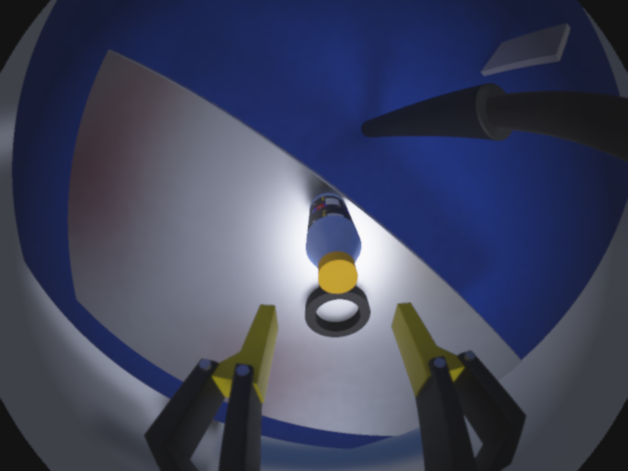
the spot at pixel column 313, row 409 observed depth	0.571 m
more distant: the spot at pixel column 528, row 183 or the bottle near column 333, row 243	the spot at pixel column 528, row 183
camera-to-spot at pixel column 255, row 22 distance	0.735 m
the spot at pixel column 377, row 259 depth from viewpoint	0.325 m
depth at the spot at pixel column 334, row 244	0.170 m
range to the spot at pixel column 95, row 169	0.259 m
sensor-to-spot at pixel column 287, row 178 distance	0.277 m
